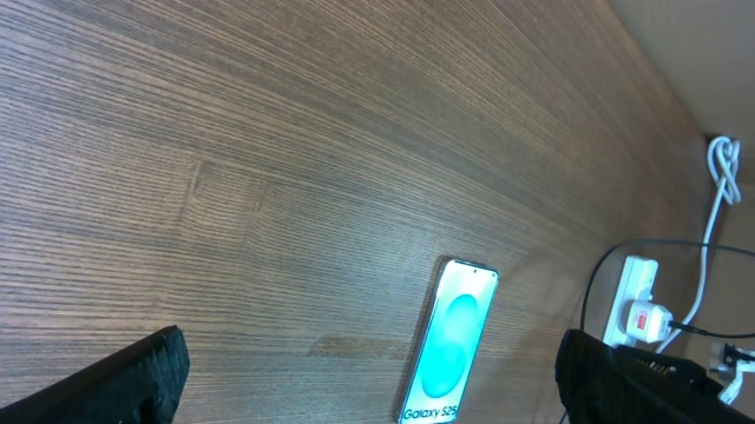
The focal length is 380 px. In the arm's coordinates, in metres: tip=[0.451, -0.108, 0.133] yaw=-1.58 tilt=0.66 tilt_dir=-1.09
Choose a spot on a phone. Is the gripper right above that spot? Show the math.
Phone: pixel (467, 280)
Going straight down, the gripper lands at: (228, 237)
Gap right in the picture ≈ 0.189 m
Gap up in the picture ≈ -0.059 m
Picture right, in the arm's axes = (cos(yaw), sin(yaw)) = (cos(-1.58), sin(-1.58)) = (-0.009, -1.000)
Picture up, in the arm's axes = (-sin(yaw), cos(yaw)) = (1.000, -0.009)
Move = gap right · picture right + gap up · picture up = 0.189 · (-0.009, -1.000) + (-0.059) · (1.000, -0.009) = (-0.061, -0.188) m
New position = tip + move = (0.451, -0.108) + (-0.061, -0.188) = (0.390, -0.296) m
Length of the move = √((-0.061)² + (-0.188)²) = 0.198 m
Lined up (within 0.02 m)? 0.198 ≥ 0.02, so no
